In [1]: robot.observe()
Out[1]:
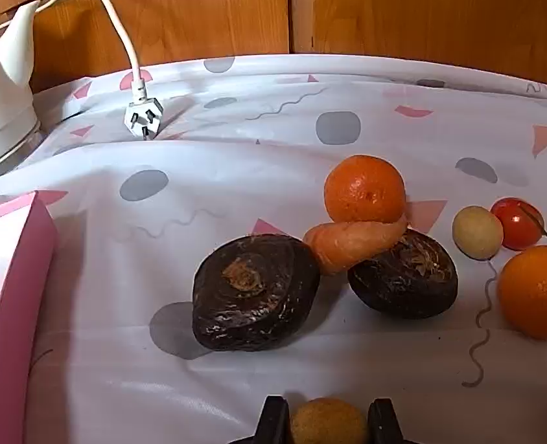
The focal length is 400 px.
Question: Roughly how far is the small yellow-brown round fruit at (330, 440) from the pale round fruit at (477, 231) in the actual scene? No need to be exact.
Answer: 12 cm

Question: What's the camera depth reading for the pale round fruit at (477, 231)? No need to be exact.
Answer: 17 cm

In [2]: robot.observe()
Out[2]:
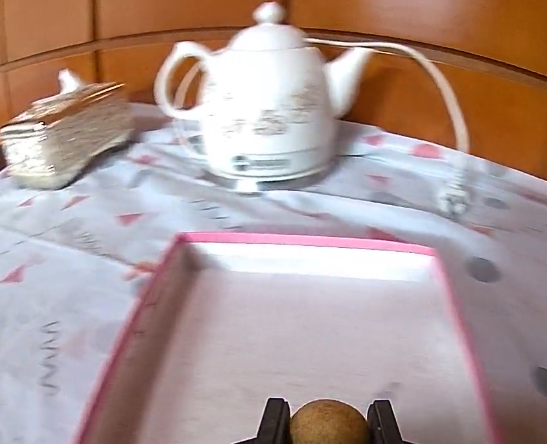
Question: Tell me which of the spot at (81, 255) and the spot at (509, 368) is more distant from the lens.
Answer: the spot at (81, 255)

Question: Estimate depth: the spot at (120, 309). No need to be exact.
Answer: 26 cm

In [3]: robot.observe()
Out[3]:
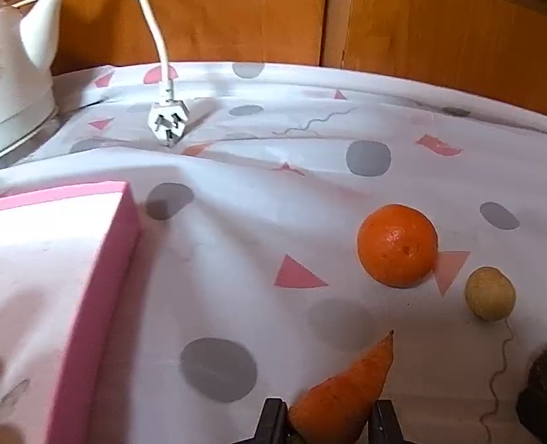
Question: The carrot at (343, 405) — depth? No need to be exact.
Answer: 10 cm

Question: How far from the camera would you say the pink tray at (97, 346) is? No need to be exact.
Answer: 14 cm

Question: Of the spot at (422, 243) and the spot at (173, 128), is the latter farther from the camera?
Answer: yes

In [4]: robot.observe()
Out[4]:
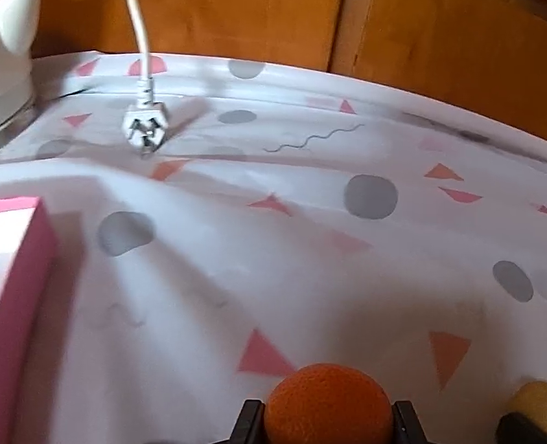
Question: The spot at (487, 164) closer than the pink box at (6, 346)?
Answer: no

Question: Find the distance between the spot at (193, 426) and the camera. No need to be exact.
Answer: 12 cm

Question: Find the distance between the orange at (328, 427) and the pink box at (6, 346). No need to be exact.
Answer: 13 cm

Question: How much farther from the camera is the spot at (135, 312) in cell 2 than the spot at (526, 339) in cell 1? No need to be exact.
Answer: 8 cm

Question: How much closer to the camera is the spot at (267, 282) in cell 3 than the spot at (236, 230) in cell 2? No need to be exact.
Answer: 15 cm

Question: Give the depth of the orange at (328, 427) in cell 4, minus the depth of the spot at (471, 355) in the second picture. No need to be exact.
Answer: -10 cm

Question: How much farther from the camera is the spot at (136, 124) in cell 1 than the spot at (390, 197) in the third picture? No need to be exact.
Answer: 7 cm

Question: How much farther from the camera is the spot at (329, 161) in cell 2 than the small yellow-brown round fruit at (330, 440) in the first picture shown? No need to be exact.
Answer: 36 cm

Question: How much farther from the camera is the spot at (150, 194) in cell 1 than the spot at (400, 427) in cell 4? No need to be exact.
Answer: 14 cm

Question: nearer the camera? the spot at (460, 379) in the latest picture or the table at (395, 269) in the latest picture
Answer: the spot at (460, 379) in the latest picture

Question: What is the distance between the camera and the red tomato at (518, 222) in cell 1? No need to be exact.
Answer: 17 cm

